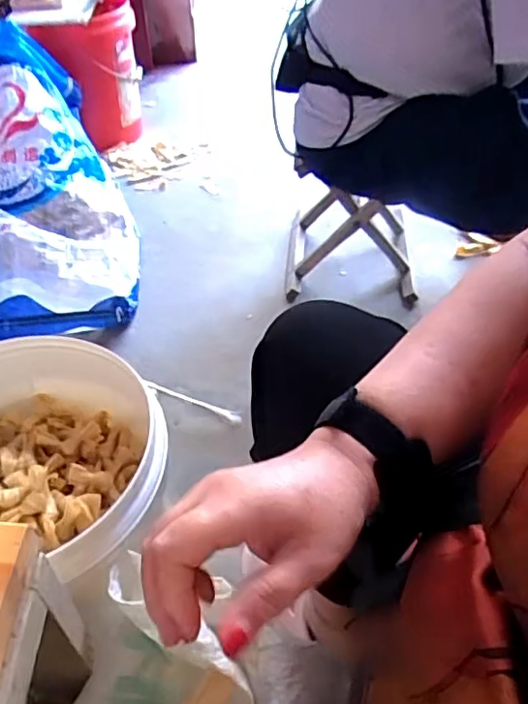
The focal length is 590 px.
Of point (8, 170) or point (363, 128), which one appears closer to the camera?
point (363, 128)

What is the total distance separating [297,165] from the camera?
1.02m

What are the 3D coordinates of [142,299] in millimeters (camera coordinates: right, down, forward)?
(-257, -109, 1218)

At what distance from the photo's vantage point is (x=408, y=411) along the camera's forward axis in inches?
13.00

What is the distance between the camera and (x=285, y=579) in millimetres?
269

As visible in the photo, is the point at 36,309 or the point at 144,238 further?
the point at 144,238

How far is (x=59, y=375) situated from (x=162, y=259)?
729 mm

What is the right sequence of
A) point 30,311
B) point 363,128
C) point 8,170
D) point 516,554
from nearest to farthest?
point 516,554, point 363,128, point 30,311, point 8,170

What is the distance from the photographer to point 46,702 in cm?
56.2

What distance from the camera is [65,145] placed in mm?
1374

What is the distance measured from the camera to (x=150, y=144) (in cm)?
173.1

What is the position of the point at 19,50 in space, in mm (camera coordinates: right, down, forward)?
(-578, -710, 1359)

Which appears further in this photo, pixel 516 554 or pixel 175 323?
pixel 175 323

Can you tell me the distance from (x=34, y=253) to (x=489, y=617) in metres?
1.10

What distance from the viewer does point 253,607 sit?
263 mm

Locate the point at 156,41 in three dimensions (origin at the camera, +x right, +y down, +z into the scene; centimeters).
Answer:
(-39.1, -111.4, 211.0)

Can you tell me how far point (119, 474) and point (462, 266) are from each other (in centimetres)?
100.0

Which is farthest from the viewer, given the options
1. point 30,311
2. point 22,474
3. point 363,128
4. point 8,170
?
point 8,170

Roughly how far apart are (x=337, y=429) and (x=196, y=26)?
2.36 meters

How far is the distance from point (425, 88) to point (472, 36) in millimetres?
82

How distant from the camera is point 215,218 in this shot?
1556 mm

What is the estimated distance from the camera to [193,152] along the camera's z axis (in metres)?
1.71

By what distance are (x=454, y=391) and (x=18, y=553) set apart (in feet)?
0.90
